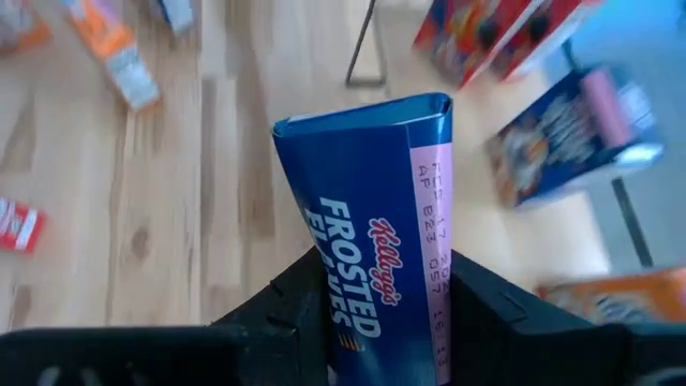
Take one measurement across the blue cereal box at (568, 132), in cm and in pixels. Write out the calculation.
Physical size ≈ 8.0 cm
Edges: (554, 85), (585, 185)
Size in pixels = √((585 − 554)² + (185 − 85)²) = 105 px
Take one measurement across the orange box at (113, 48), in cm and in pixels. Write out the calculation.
Physical size ≈ 4.1 cm
Edges: (98, 60), (132, 35)
Size in pixels = √((132 − 98)² + (60 − 35)²) = 42 px
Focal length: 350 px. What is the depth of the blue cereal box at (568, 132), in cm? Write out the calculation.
Depth = focal length × physical size / size in pixels = 350 × 8.0 / 105 = 26.7 cm
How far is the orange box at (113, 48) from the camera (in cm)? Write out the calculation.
Depth = focal length × physical size / size in pixels = 350 × 4.1 / 42 = 34.2 cm
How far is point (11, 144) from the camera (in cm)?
39.8
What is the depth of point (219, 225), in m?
0.418
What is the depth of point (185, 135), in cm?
44.5
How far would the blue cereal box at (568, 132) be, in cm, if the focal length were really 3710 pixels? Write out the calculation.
Depth = focal length × physical size / size in pixels = 3710 × 8.0 / 105 = 282.7 cm
